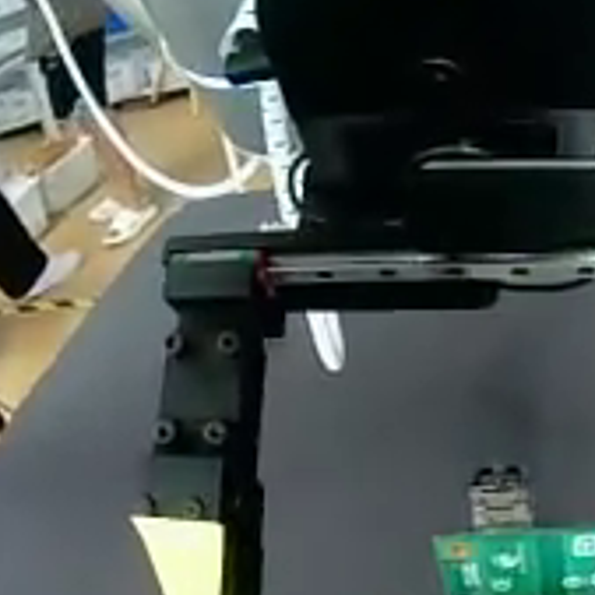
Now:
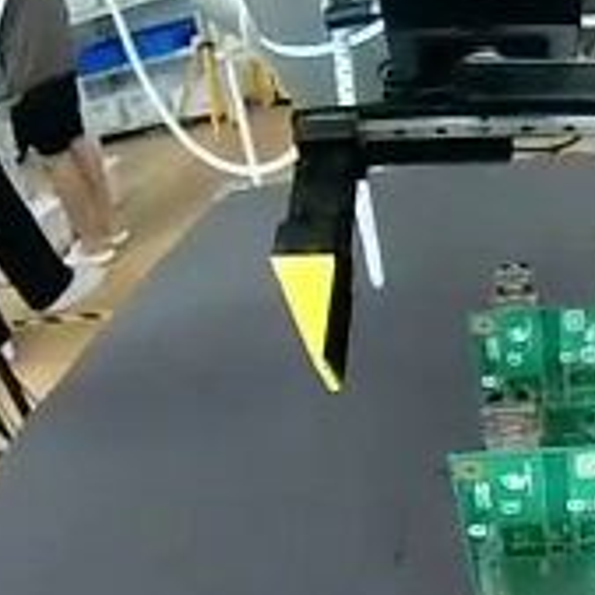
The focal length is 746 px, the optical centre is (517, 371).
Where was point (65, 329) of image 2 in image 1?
[39, 318]
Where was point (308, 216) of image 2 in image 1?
[186, 433]
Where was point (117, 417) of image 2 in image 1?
[50, 501]
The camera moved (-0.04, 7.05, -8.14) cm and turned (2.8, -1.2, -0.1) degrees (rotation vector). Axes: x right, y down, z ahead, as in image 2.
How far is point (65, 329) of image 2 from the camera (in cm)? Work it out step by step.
Match in image 1: (39, 318)
Lens distortion: too large to triangulate
Depth by eye: about 227.5 cm
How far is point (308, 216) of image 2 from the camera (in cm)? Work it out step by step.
Match in image 1: (186, 433)
Lens distortion: too large to triangulate
Depth by eye: about 23.0 cm
